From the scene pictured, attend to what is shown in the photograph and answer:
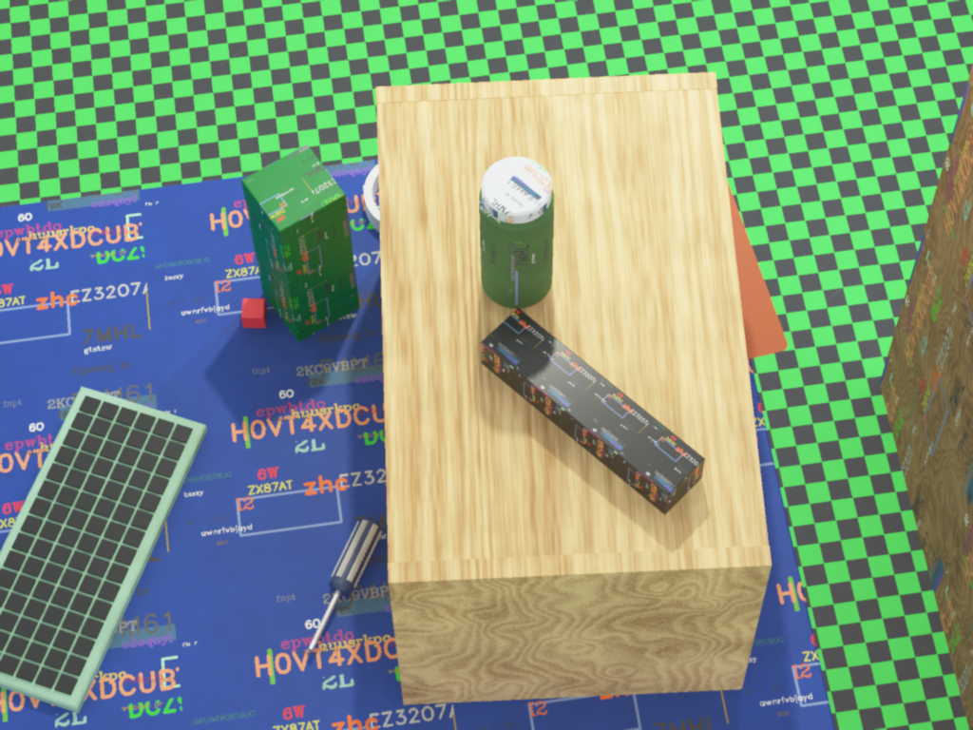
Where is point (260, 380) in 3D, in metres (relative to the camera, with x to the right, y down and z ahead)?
(-0.218, 0.015, 2.195)

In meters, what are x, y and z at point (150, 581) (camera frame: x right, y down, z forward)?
(-0.310, 0.200, 2.095)

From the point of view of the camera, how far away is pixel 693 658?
1964mm

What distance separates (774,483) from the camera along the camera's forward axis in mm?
2135

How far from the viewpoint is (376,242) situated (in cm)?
226.9

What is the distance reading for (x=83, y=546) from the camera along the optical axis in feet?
6.870

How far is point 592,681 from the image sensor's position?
2.004 meters

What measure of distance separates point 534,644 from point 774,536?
11.99 inches

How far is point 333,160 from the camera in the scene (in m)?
3.126

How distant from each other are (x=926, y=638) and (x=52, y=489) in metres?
1.169

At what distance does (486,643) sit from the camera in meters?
1.913

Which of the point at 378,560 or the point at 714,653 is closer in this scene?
the point at 714,653

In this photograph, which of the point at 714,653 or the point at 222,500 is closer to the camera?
the point at 714,653

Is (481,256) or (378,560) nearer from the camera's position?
(481,256)

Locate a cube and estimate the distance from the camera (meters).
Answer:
[254, 313], 2.206 meters

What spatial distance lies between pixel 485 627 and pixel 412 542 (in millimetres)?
121

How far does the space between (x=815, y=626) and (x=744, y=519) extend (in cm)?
100.8

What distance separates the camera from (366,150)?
10.279ft

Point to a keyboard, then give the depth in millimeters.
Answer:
(86, 542), 2096 millimeters
